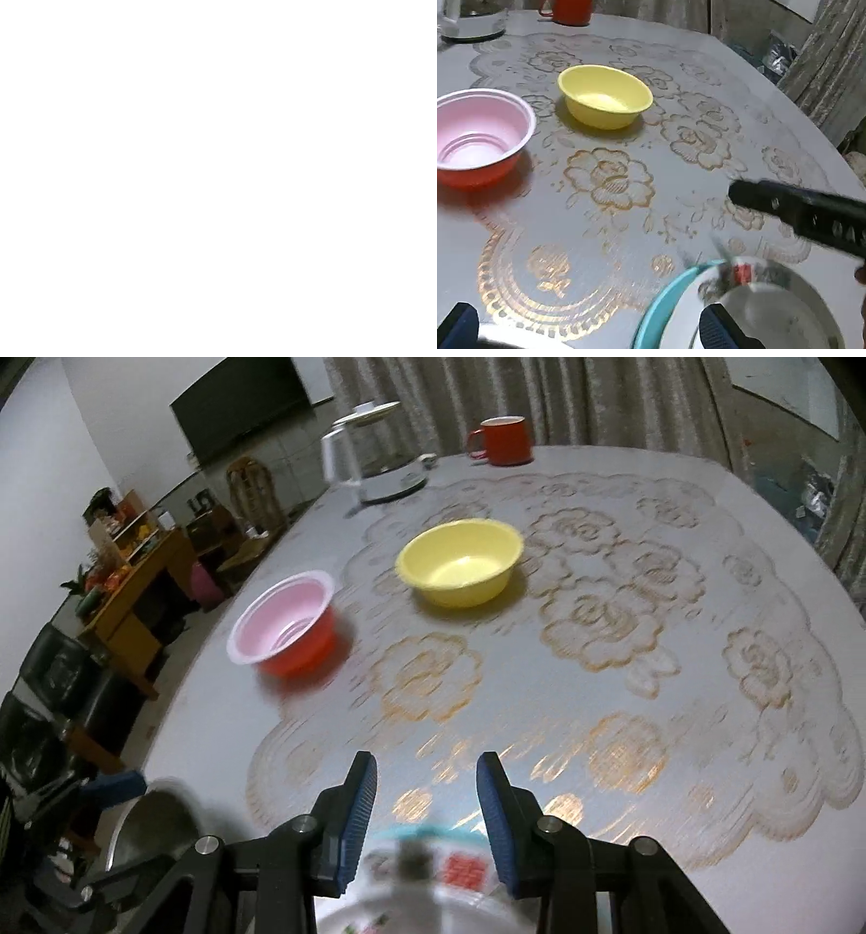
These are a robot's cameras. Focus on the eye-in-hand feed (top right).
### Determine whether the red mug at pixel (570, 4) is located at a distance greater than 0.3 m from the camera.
yes

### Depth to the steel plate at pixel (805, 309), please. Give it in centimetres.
22

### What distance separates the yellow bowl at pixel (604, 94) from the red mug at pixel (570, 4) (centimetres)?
34

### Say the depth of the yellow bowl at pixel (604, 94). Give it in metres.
0.40

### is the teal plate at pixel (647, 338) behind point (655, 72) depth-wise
no

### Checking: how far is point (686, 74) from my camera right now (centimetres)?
58

